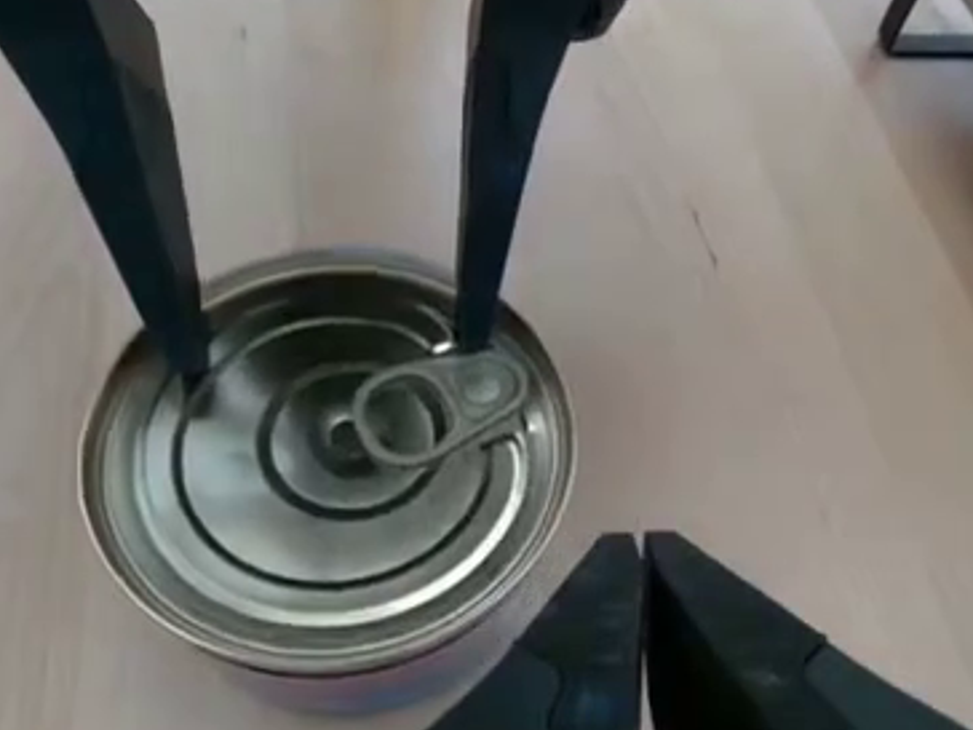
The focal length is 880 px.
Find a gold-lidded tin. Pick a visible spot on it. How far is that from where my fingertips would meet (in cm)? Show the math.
Where the fingertips would meet: pixel (637, 592), depth ≈ 10.9 cm
Gold-lidded tin: pixel (314, 560), depth ≈ 16.0 cm
Ahead = object depth − fingertip depth = 16.0 − 10.9 = 5.1 cm
Right of the fingertips ≈ -5.4 cm
Down from the fingertips ≈ 0.3 cm
Straight-line distance = √(ahead² + right² + down²) = √(5.1² + (-5.4)² + 0.3²) = 7.4 cm
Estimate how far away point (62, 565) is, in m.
0.187
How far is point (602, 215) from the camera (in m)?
0.258
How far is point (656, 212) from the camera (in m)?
0.261
